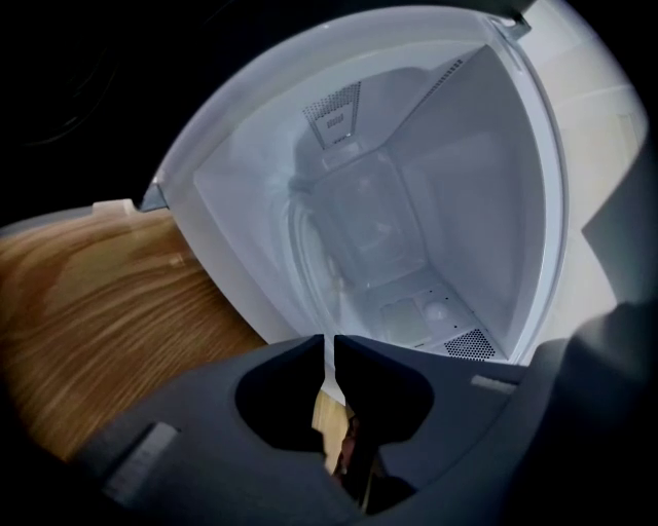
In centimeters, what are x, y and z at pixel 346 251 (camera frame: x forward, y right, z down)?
(35.0, 4.2, -2.3)

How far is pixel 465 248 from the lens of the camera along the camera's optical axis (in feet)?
0.59

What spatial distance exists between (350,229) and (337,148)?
165mm

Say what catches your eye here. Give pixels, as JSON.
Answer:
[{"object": "clear turntable plate", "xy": [350, 246]}, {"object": "cavity floor", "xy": [261, 232]}]

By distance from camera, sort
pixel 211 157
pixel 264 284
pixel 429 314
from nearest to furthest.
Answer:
pixel 211 157
pixel 264 284
pixel 429 314

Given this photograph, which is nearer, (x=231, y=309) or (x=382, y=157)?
(x=231, y=309)

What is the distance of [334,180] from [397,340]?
1.043ft

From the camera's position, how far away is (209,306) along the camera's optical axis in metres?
0.09

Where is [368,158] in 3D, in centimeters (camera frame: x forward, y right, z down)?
(26.5, 7.8, -19.9)

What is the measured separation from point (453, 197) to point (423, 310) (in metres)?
0.19

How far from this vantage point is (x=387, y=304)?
0.31 m

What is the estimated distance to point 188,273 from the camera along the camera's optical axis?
0.08 m

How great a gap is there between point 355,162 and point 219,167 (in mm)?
277

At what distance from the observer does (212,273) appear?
8.2cm

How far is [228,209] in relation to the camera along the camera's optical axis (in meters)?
0.07

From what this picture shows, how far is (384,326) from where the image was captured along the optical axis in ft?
0.87

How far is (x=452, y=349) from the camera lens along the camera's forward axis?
0.534 ft

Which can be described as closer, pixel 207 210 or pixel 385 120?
pixel 207 210
